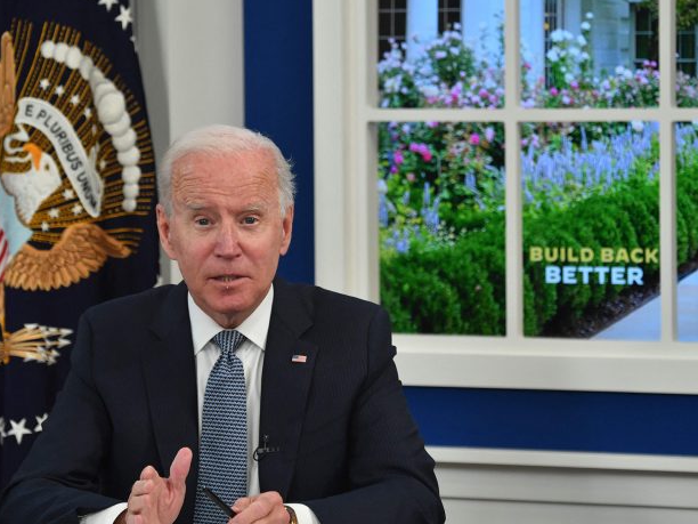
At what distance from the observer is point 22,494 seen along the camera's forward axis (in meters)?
3.36

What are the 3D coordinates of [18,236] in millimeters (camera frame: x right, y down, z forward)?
(-763, -58, 5210)

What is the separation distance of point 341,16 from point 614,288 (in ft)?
3.12

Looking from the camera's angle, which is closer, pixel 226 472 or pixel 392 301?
pixel 226 472

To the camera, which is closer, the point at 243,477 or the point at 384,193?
the point at 243,477

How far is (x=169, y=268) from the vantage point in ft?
18.9

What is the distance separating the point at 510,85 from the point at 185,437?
2.17 metres

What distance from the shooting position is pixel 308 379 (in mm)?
3623

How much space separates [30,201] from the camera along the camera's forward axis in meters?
5.20

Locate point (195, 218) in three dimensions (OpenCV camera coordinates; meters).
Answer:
(-0.24, -0.07, 3.57)

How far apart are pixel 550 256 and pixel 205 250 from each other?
2.19 metres

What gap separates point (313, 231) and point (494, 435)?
682 millimetres

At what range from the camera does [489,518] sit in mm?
5425

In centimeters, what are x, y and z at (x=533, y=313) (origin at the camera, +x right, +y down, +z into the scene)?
(46, 13, 562)

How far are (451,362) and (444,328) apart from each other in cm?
34

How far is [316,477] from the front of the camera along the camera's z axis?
360 cm

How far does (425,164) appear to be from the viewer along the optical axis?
5.76 meters

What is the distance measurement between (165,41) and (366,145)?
609 millimetres

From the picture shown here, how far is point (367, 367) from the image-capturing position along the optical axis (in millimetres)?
3714

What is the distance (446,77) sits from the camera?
18.6 feet

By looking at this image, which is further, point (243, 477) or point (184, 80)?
point (184, 80)
